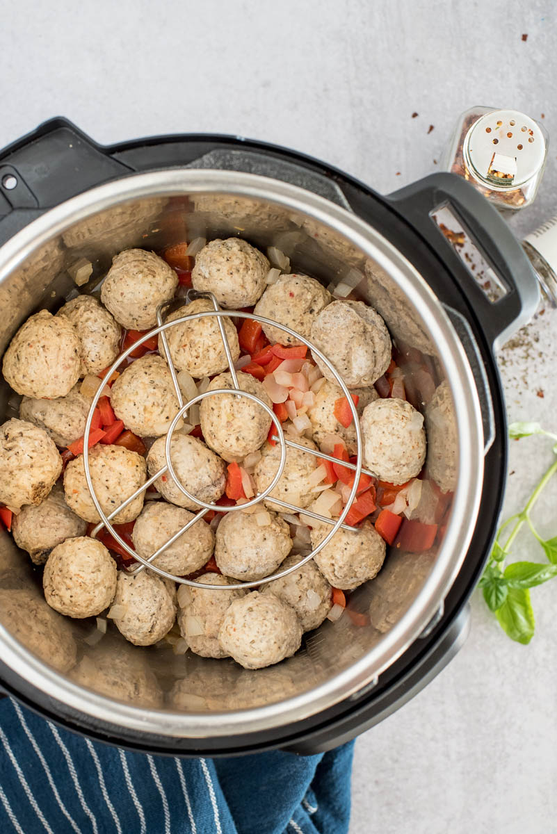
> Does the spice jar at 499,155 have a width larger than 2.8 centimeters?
Yes
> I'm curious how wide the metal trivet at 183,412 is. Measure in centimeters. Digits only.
15.0
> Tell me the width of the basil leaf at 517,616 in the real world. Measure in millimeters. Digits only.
21
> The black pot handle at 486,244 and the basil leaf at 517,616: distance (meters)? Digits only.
0.241
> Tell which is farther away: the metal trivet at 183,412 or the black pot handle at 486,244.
metal trivet
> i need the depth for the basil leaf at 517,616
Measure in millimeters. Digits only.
582
